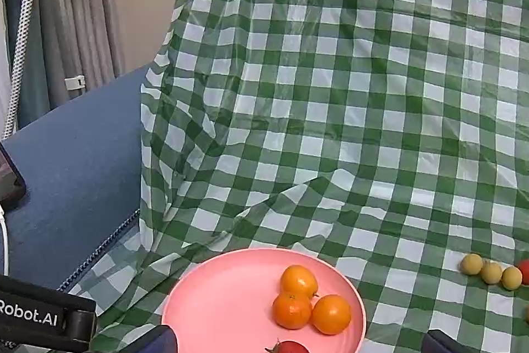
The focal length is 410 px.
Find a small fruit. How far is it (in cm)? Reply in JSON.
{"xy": [332, 315], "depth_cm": 38.9}
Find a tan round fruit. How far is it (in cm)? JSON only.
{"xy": [470, 265], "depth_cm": 46.5}
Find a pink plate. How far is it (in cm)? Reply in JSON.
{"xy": [219, 317], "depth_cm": 41.2}
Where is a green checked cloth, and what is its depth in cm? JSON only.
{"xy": [385, 98], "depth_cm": 61.3}
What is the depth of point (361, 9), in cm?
60.7
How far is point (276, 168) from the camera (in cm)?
62.5
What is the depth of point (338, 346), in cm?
38.2
